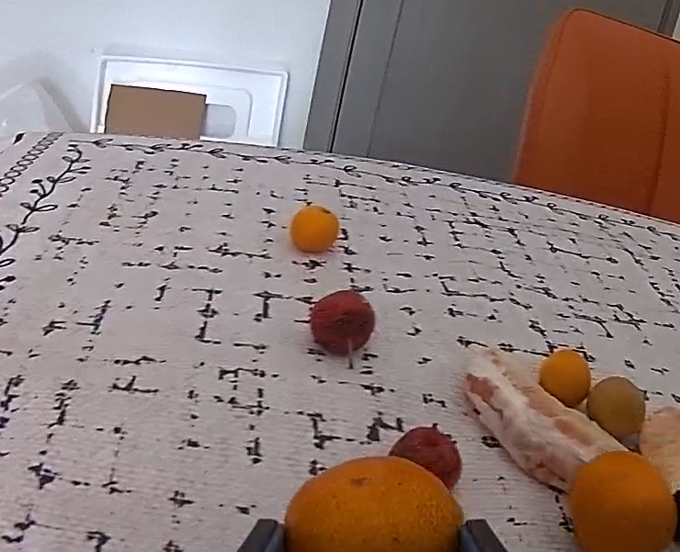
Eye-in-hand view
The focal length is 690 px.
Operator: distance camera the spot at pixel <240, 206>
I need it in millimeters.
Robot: 393 mm.
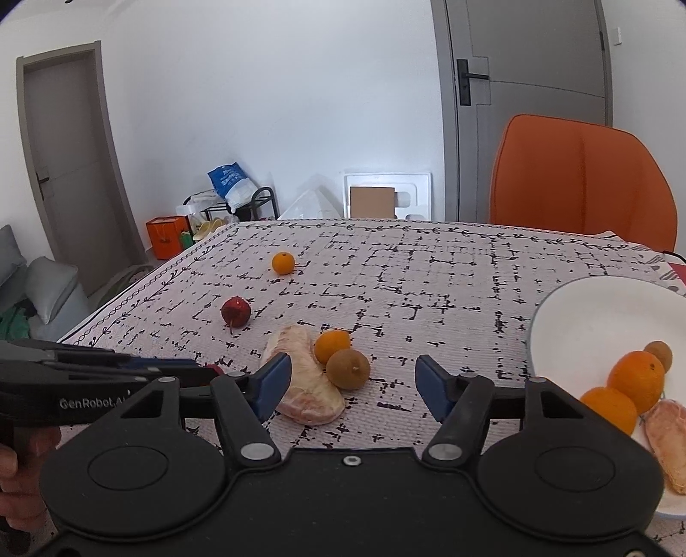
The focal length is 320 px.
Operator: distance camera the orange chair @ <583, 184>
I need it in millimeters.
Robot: 537 mm.
